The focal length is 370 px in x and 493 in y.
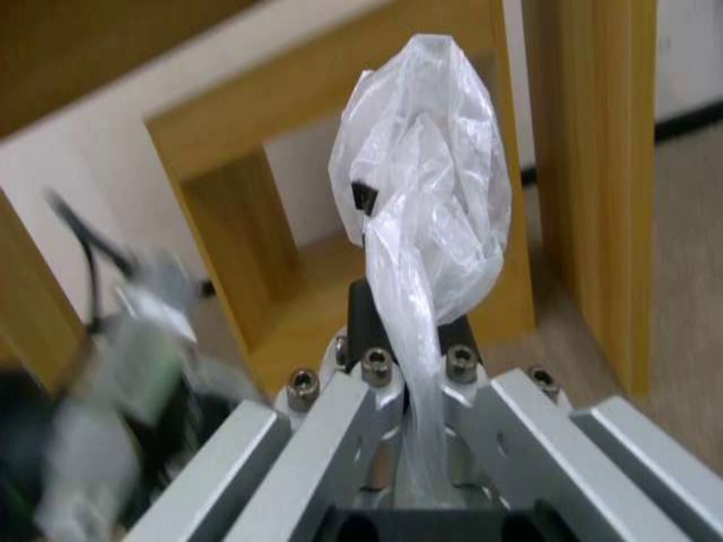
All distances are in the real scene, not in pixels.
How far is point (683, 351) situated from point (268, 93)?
0.705 meters

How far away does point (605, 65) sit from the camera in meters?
0.411

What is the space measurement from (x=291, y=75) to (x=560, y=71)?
407 millimetres

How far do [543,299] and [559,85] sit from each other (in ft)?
1.049

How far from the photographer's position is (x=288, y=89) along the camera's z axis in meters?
0.580

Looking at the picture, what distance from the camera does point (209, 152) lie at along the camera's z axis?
0.619 m

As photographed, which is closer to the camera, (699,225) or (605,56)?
(605,56)

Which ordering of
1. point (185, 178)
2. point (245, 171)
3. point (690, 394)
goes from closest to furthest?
point (690, 394) → point (185, 178) → point (245, 171)

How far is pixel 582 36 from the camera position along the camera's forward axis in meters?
0.451

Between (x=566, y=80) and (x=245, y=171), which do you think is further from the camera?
(x=245, y=171)

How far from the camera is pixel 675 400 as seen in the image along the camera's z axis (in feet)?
1.648

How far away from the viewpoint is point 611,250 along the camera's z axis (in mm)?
497

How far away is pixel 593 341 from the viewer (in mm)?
622

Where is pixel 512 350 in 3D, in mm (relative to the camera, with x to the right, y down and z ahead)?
(277, 111, 674)

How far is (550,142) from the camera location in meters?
0.650

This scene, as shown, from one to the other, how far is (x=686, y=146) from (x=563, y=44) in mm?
735

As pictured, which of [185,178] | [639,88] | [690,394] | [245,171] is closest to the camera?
[639,88]

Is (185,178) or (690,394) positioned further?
(185,178)

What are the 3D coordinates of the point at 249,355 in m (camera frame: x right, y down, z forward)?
(-0.234, 0.133, 0.764)

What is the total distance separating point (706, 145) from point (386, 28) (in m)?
0.934

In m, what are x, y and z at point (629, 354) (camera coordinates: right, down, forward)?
(0.373, 0.089, 0.508)

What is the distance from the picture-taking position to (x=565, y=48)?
0.506 metres

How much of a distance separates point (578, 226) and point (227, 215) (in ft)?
2.187
